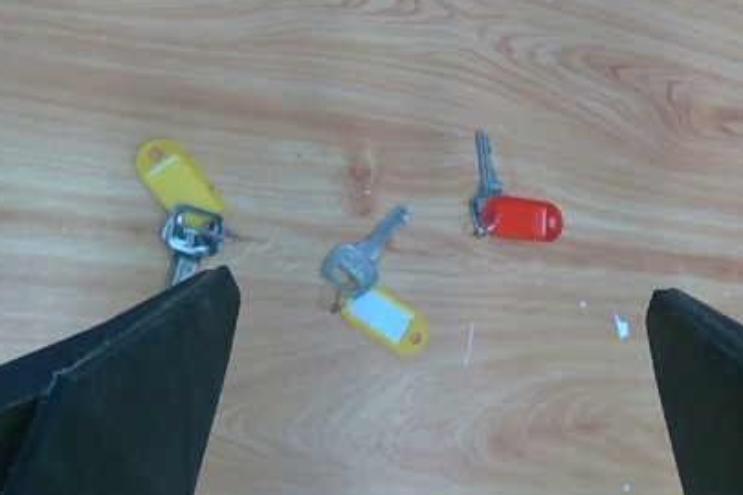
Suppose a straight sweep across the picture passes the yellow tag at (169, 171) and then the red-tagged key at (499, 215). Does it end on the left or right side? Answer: right
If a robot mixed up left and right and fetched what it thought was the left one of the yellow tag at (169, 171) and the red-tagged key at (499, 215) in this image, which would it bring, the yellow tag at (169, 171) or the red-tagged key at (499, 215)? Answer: the red-tagged key
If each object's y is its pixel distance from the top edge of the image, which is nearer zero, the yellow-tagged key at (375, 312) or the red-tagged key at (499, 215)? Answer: the red-tagged key
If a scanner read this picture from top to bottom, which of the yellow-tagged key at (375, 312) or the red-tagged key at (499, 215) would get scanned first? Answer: the red-tagged key
